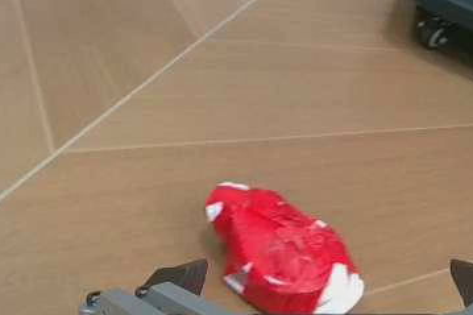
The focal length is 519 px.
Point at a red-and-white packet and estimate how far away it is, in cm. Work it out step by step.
Position in the image: (282, 262)
Edge pixels: (205, 213), (355, 305)
Size in pixels = √((355 − 205)² + (305 − 213)²) = 176 px
True size ≈ 8.9 cm
Depth = focal length × true size / size in pixels = 519 × 8.9 / 176 = 26.2 cm
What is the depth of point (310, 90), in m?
0.460
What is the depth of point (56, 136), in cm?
31.3
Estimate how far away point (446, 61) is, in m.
0.621
